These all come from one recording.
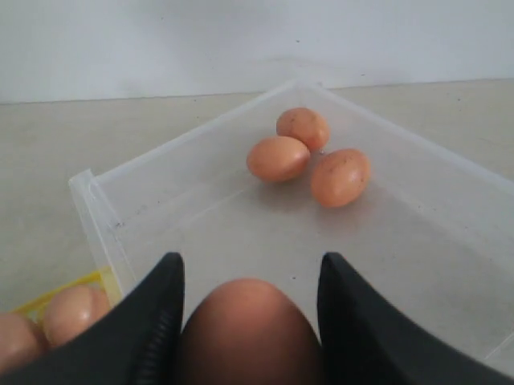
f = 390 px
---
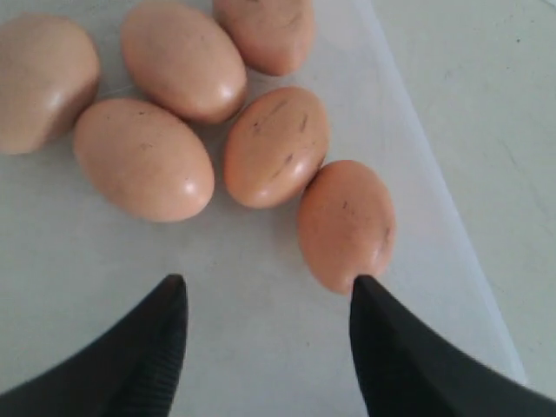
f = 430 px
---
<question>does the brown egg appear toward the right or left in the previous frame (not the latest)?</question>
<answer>right</answer>
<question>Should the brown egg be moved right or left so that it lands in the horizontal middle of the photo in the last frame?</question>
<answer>right</answer>
